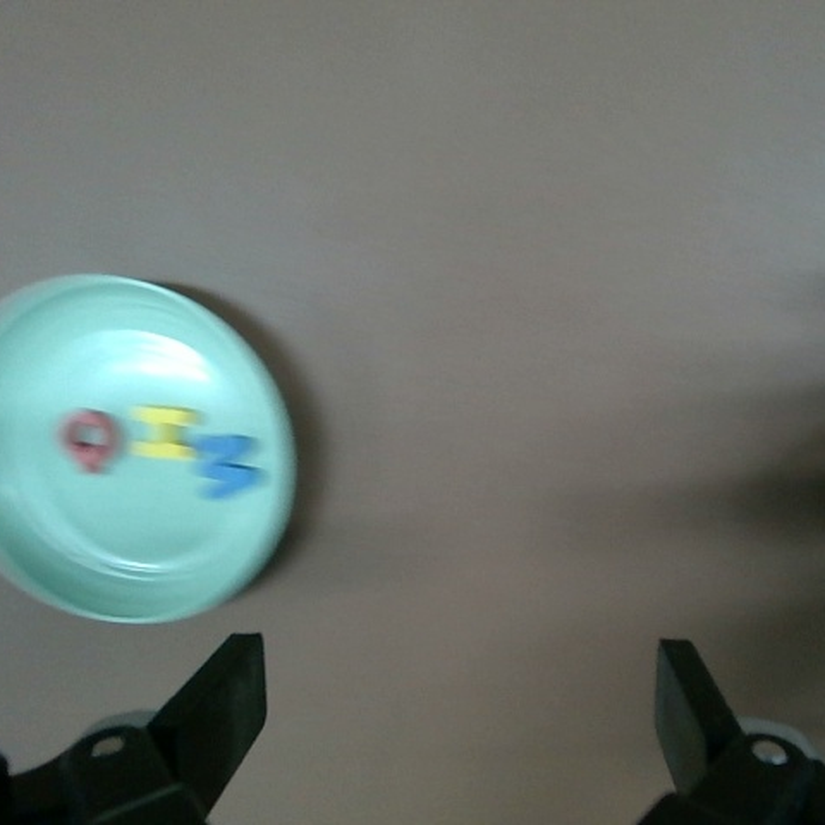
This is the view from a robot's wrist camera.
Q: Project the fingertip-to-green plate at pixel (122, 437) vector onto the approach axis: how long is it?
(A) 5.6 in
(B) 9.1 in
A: B
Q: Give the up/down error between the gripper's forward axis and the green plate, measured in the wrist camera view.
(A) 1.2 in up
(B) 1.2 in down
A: A
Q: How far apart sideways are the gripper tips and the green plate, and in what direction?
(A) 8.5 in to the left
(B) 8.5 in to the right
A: A
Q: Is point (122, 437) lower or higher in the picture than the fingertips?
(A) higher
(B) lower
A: A
